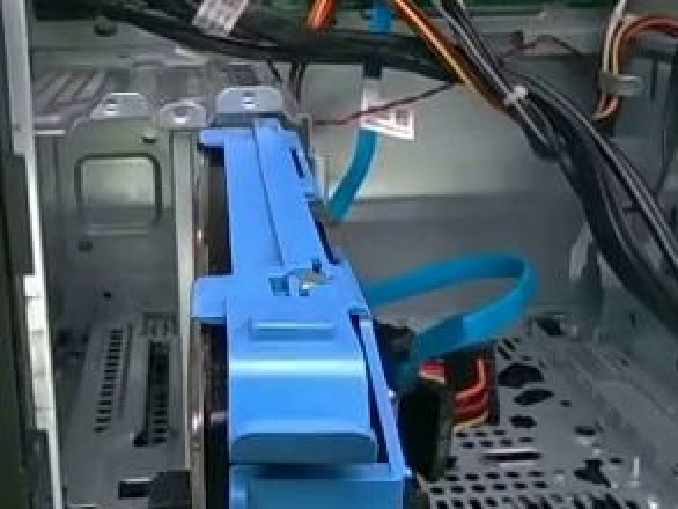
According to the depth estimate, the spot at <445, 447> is 24.8 cm from the camera.
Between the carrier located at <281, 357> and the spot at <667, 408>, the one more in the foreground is the carrier located at <281, 357>.
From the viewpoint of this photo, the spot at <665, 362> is 39.3 cm away.
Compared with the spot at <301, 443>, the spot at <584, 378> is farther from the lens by 27.7 cm.
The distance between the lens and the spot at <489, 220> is 43.1 cm.
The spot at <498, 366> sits 40.9 cm from the camera.
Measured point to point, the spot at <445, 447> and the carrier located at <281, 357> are 14.4 cm apart.
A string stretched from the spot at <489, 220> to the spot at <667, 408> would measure 10.8 cm.
